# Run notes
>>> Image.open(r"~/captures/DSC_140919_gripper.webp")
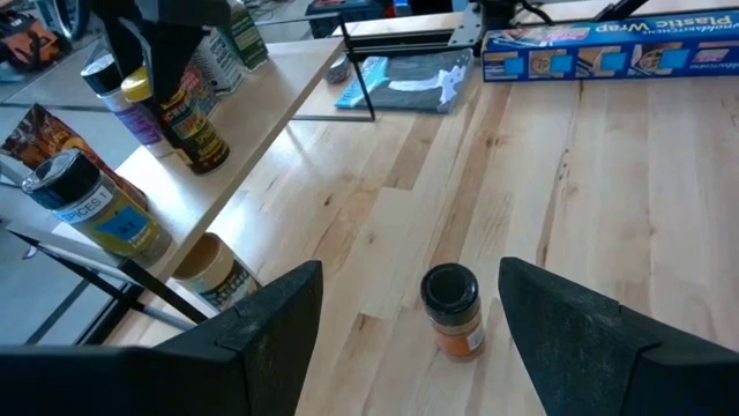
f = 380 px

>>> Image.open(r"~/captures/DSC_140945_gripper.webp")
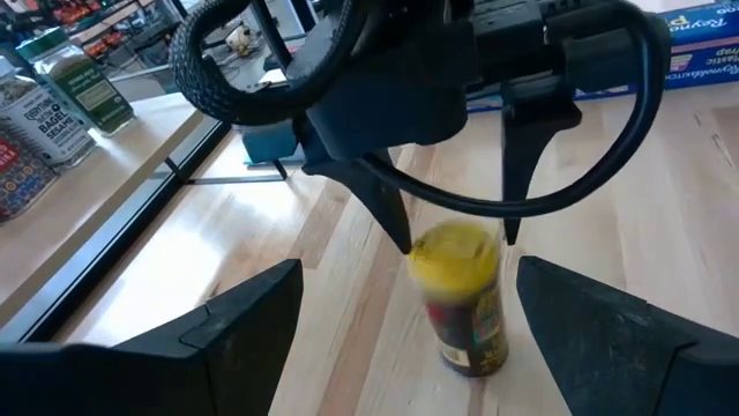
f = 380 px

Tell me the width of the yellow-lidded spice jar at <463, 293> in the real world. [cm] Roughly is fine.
roughly 4 centimeters

